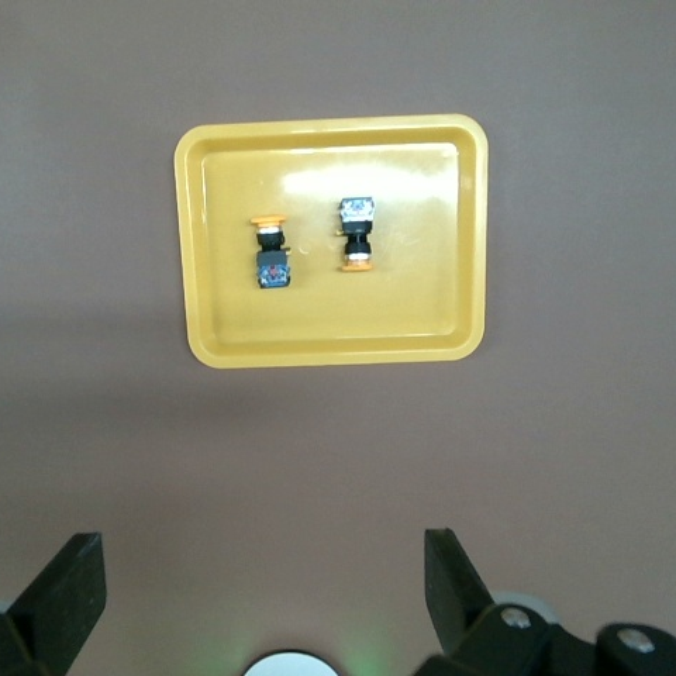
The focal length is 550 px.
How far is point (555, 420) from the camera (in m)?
0.65
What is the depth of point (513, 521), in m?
0.68
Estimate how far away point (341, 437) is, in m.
0.66
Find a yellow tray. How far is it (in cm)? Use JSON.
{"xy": [414, 309], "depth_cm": 63.2}
